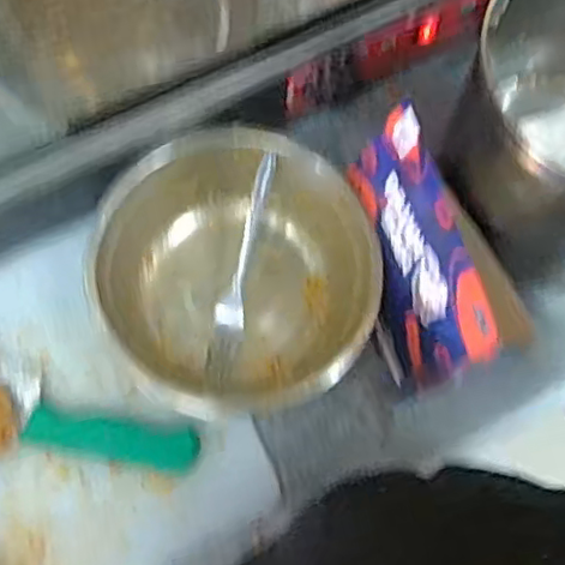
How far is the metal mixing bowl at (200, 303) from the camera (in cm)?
57.5
